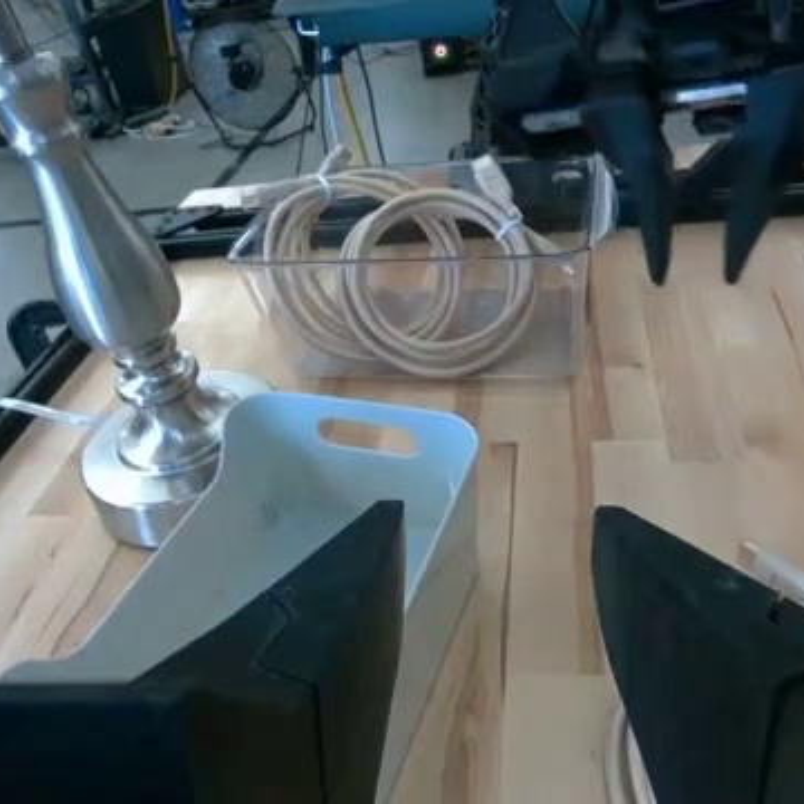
The separation between the fingertips and the white bin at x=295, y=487 measures 30.4cm.
